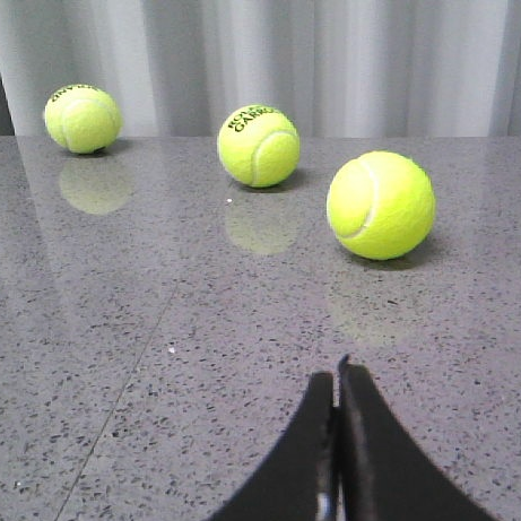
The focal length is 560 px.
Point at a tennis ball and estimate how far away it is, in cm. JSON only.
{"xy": [259, 144], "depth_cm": 44.3}
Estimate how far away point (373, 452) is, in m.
0.081
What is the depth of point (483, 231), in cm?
39.7
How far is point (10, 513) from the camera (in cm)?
18.4
